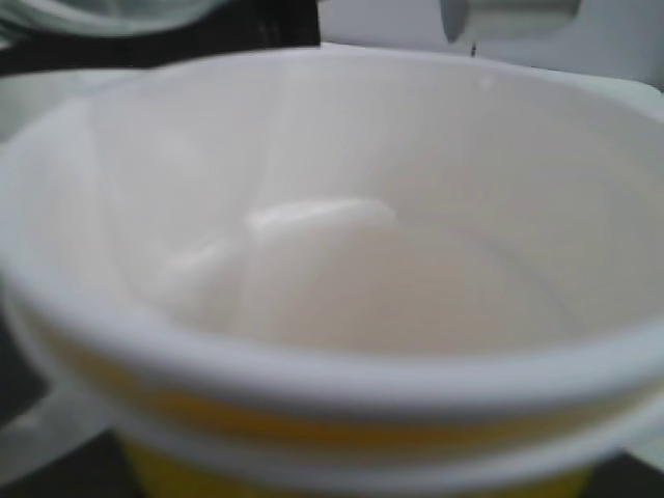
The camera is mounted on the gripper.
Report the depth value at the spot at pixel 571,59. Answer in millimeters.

514mm

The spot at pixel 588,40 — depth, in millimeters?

498mm

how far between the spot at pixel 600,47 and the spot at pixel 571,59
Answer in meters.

0.027m

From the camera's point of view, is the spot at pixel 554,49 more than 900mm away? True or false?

false

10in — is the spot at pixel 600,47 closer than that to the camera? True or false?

false

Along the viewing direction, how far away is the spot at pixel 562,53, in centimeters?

51.4cm

